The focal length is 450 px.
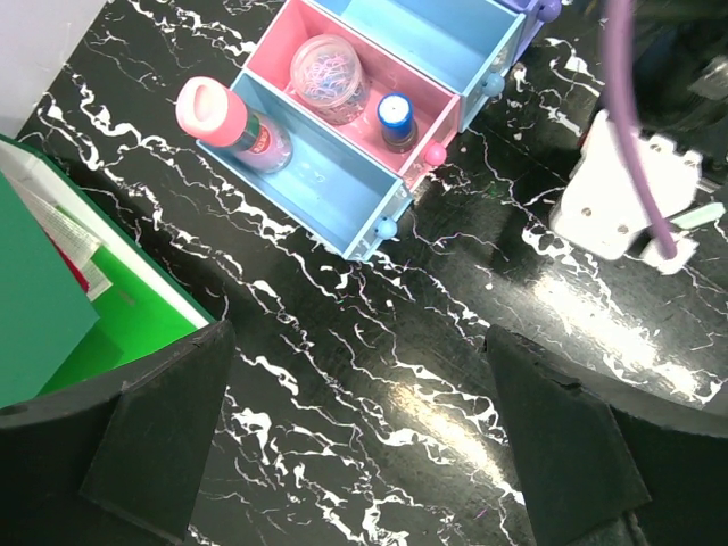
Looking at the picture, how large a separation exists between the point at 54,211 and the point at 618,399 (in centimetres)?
48.9

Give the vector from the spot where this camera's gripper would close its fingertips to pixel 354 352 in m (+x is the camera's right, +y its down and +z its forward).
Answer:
(-0.009, 0.050, 0.264)

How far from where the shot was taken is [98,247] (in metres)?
0.437

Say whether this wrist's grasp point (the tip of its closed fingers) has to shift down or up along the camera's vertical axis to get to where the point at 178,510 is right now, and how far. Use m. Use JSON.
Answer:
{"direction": "down", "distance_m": 0.038}

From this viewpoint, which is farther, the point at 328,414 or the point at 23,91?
the point at 23,91

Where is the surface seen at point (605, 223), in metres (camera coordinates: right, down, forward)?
(0.123, -0.027, 0.225)

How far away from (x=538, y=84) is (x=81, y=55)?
47.8 cm

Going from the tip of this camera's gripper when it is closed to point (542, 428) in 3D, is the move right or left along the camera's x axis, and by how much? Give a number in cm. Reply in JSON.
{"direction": "right", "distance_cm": 4.4}

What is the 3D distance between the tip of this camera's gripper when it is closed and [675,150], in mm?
215

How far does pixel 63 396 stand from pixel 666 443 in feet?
0.337

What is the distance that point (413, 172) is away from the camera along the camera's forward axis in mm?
363

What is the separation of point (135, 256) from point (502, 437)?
39.5 centimetres

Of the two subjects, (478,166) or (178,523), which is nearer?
(178,523)

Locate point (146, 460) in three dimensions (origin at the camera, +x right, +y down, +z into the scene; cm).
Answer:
(-4.6, 3.8, 9.2)

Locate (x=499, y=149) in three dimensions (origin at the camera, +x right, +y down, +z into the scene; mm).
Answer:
(121, -115, 398)

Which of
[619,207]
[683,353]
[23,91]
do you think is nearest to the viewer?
[619,207]

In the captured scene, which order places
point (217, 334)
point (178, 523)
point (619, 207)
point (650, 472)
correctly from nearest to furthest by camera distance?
1. point (650, 472)
2. point (178, 523)
3. point (217, 334)
4. point (619, 207)

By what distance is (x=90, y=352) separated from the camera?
17.84 inches

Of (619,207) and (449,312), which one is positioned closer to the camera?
(619,207)

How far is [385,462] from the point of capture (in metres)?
0.404

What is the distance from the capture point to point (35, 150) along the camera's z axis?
0.482 metres

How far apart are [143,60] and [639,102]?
0.466 m

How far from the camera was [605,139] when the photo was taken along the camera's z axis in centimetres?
23.9

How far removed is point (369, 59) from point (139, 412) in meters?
0.362

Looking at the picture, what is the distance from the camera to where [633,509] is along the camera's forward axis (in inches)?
2.74

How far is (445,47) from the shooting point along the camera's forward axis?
0.406 m

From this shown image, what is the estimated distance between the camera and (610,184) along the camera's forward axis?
0.223 metres
